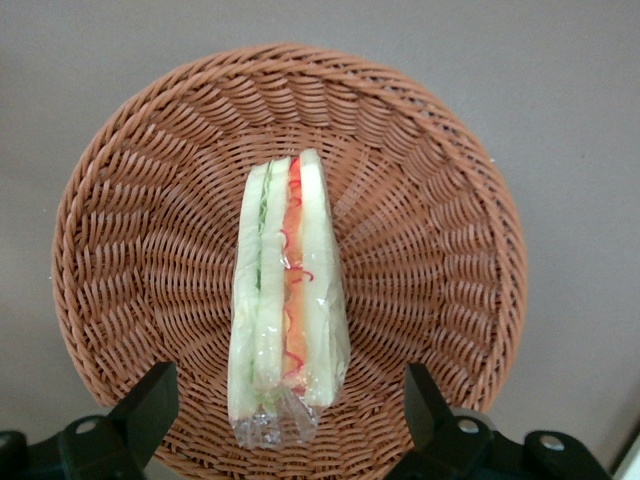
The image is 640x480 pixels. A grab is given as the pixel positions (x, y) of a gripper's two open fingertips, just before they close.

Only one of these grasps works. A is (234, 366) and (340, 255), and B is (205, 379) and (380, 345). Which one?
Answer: B

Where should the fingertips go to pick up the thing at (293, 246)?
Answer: [[206, 313], [366, 312]]

